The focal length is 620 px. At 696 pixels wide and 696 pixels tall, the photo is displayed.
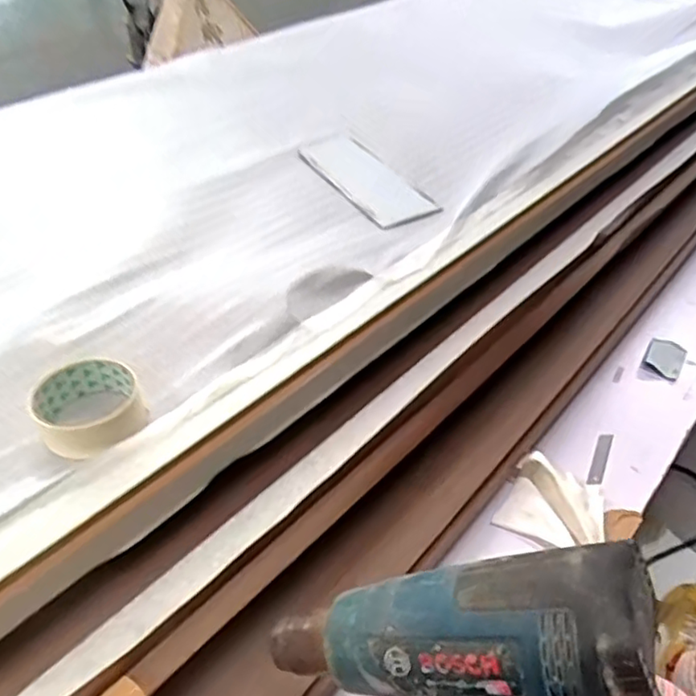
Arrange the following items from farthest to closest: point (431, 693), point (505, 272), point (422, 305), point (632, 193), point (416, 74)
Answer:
point (416, 74)
point (632, 193)
point (505, 272)
point (422, 305)
point (431, 693)

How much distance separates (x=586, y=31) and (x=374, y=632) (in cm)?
143.1

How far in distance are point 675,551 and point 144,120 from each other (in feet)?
3.531

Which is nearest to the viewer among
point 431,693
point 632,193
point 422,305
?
point 431,693

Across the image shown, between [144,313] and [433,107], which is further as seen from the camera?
[433,107]

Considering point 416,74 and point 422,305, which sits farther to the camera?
point 416,74

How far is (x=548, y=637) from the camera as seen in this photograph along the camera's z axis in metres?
0.293

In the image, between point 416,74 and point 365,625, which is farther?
point 416,74

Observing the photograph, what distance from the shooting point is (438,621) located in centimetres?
32.5

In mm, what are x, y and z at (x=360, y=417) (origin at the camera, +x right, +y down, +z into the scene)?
(13, 75, 664)

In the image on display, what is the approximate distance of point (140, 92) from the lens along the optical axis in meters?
1.049

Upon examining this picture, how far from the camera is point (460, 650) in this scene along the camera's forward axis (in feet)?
1.031

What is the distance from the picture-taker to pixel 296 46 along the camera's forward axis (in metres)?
1.418

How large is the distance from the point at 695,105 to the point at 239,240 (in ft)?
3.289

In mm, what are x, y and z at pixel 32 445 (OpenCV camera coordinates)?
(-267, 83, 522)

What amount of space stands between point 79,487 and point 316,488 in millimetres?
214

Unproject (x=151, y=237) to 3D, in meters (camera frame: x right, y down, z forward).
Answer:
(-0.235, -0.132, 0.738)

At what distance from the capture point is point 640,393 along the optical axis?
931 mm

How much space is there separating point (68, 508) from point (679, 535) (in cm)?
87.8

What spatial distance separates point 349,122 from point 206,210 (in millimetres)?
936

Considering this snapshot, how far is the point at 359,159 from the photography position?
2.959 feet

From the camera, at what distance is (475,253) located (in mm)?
780

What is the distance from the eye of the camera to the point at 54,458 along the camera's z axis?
0.513m
